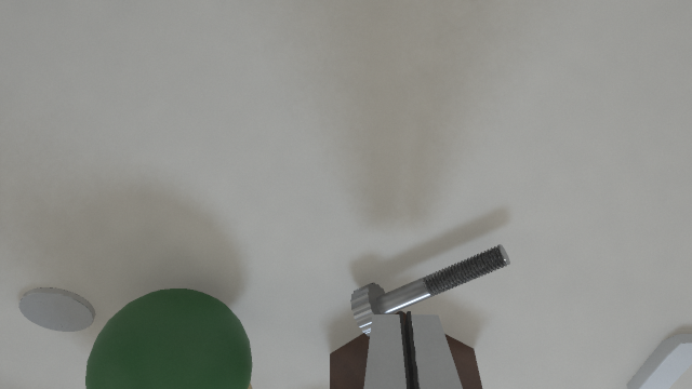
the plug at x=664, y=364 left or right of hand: right
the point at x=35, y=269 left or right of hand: left
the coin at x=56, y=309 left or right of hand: left
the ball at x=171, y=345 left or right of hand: left
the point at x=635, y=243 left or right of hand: right
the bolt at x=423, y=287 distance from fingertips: 0.6 inches
